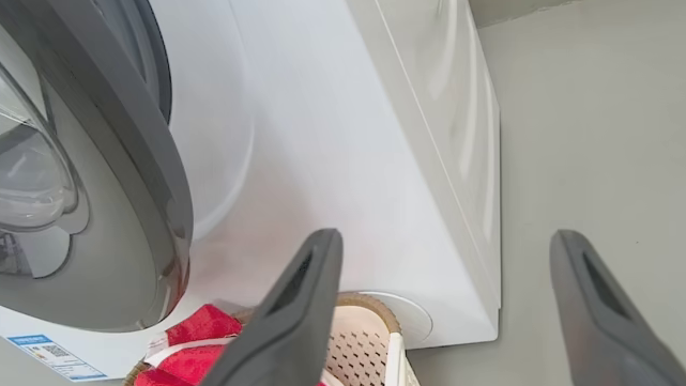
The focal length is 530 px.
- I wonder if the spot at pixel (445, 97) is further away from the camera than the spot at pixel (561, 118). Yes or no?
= No
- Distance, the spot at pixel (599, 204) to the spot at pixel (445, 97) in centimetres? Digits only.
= 26.6
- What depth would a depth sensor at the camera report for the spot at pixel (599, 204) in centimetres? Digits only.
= 61.1
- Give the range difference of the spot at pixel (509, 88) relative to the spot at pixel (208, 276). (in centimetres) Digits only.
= 33.7
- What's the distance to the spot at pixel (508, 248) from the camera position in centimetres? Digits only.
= 62.8
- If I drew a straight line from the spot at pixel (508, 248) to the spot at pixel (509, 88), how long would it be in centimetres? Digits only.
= 36.8
